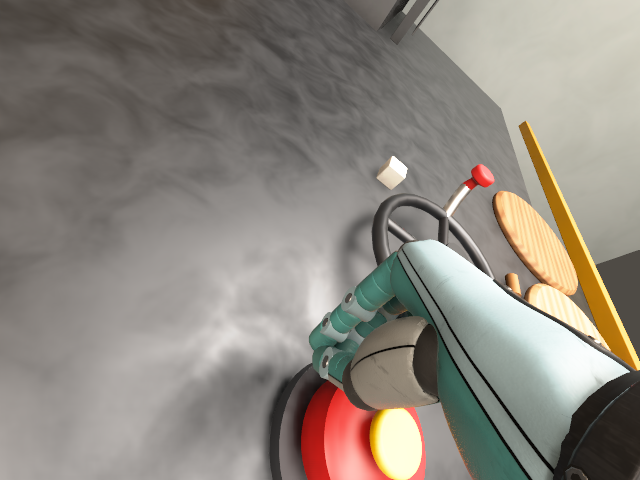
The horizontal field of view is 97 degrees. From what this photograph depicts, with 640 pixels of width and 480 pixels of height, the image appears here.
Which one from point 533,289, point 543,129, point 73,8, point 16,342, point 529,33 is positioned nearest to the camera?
point 16,342

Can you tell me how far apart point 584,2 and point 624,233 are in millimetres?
1823

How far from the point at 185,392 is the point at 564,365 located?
0.612 feet

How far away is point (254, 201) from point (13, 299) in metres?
0.172

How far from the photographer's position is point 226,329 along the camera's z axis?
0.663 ft

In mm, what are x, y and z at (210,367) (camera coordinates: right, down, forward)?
(-72, 84, 185)

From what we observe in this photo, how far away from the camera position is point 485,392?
0.215 ft

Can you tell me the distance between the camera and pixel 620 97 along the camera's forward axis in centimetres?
180.7

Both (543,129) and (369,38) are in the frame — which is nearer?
(369,38)

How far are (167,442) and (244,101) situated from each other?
13.13 inches

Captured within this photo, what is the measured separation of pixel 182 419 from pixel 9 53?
299mm

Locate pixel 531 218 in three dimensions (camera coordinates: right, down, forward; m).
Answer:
(0.490, -0.050, 0.654)

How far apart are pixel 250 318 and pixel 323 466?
0.340 ft

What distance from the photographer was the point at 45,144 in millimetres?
199

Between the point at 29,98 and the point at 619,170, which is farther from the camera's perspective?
the point at 619,170

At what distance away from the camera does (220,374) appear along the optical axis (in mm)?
186

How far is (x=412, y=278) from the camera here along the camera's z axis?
0.113m

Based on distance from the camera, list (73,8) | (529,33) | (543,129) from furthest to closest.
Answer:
(543,129) > (529,33) > (73,8)

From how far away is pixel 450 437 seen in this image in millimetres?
258

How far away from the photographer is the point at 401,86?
68.5 centimetres

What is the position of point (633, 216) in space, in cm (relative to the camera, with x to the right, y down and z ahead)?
(249.4, -18.7, 224.5)

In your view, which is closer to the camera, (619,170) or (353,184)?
(353,184)

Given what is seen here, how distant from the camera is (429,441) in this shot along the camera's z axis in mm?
244
